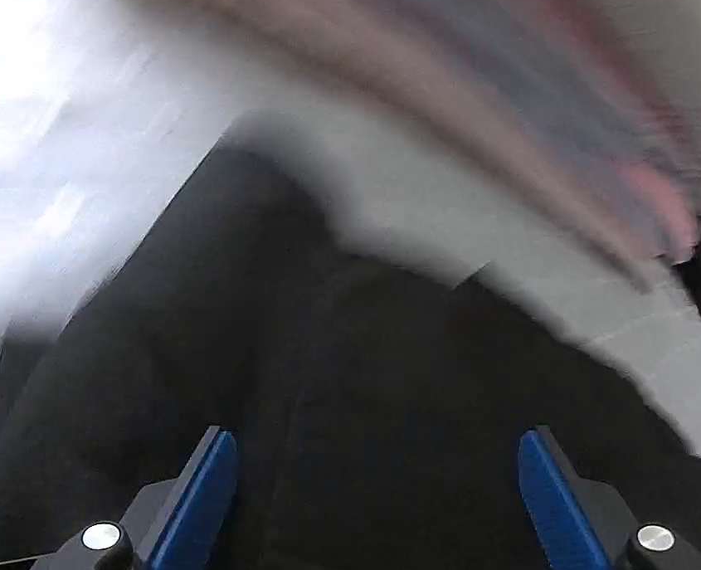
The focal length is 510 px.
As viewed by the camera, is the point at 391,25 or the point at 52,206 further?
the point at 391,25

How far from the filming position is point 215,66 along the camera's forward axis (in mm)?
331

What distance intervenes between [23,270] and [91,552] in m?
0.117

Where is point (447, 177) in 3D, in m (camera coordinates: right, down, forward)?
(0.087, -0.098, 0.450)

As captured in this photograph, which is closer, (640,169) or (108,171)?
(108,171)

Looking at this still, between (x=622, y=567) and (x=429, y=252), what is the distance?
28.0 centimetres

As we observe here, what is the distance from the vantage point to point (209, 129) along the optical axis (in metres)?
0.277

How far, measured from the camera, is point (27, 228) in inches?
6.28

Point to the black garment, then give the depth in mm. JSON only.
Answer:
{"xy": [377, 445], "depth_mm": 182}

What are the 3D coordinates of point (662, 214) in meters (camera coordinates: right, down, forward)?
(0.448, -0.107, 0.636)

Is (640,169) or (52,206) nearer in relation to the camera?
(52,206)

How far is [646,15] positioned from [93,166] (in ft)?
1.821

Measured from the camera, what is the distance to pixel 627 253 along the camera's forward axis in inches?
25.79

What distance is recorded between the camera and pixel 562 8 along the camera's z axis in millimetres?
449

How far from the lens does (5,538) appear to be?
0.291 ft

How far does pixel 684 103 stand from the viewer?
53.2 centimetres

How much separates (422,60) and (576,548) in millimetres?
464

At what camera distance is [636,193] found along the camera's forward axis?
24.20 inches
